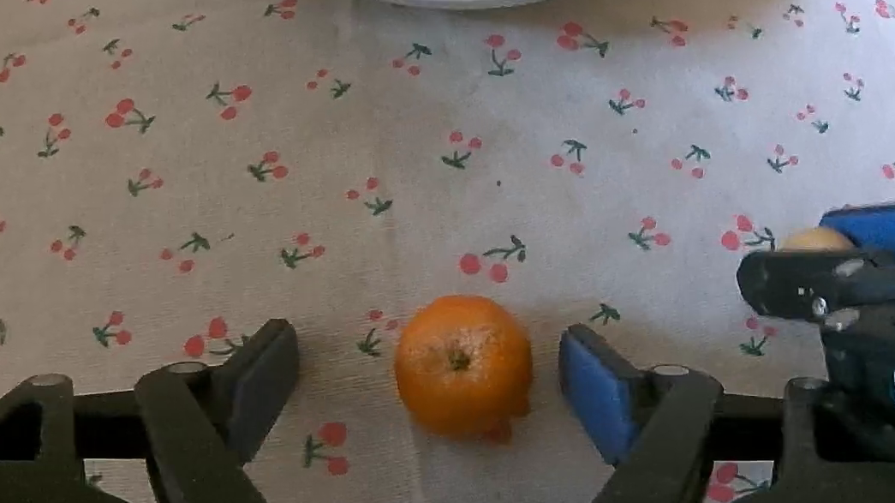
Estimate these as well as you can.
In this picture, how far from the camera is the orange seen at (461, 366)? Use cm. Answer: Approximately 14.3 cm.
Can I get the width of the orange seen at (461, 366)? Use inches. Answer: I'd say 1.3 in.
